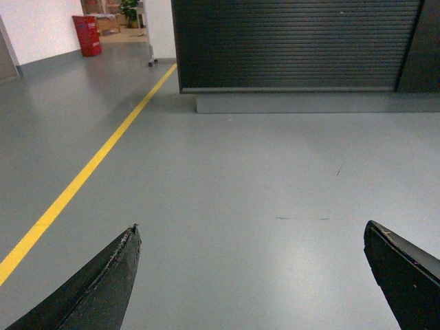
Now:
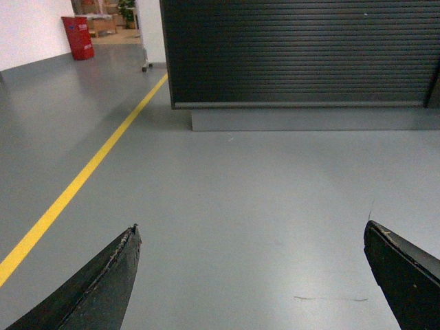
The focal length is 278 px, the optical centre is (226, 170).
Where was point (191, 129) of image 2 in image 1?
[196, 112]
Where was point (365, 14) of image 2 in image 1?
[341, 12]
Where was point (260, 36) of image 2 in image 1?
[255, 31]
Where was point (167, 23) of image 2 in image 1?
[178, 19]
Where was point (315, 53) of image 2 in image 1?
[302, 45]
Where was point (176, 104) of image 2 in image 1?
[183, 89]
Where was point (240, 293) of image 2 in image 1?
[239, 218]
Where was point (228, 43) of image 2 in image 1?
[229, 37]
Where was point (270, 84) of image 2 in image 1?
[264, 71]
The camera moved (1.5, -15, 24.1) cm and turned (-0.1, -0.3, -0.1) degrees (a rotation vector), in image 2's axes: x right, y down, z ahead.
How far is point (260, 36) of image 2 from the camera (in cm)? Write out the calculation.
In image 1: (255, 31)
Lens distortion: small
Corrected for the turn = (255, 31) rotated by (0.1, 0.3, 0.1) degrees = (257, 30)
Shift in y = 30 − 36 = -6 px, too small to triangulate
Depth ≈ 126.2 cm
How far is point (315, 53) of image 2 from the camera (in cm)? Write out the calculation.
In image 1: (302, 45)
Lens distortion: small
Corrected for the turn = (302, 45) rotated by (0.1, 0.3, 0.1) degrees = (304, 44)
Shift in x = 304 − 315 = -11 px
Pixels from centre = 304 − 226 = 78 px
Depth = (focal length × move right − pixels from centre × move ahead) ÷ shift = (278 × 1.5 − 78 × 24.1) ÷ (-11) = (417 − 1879.8) ÷ (-11) = -1462.8 ÷ (-11) = 133.0 cm
